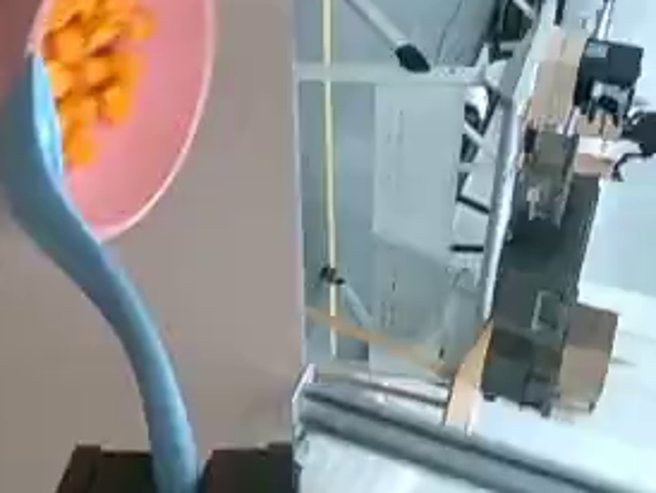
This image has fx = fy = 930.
[request] Which is nearer to the camera, would you say: the spot at column 424, row 247 or the spot at column 8, row 235?
[reply] the spot at column 8, row 235
[request] What is the distance between the camera and the spot at column 582, row 374?
[reply] 329 cm
[request] I'd like to know the distance between the spot at column 424, row 247 and the spot at column 590, row 56.
[reply] 88 cm
[request] How much farther from the viewer is the spot at column 590, row 56 than the spot at column 278, row 360?
[reply] 172 cm
[request] Seen from the camera, which is farther off, the spot at column 348, row 49 or the spot at column 626, row 376?
[reply] the spot at column 626, row 376
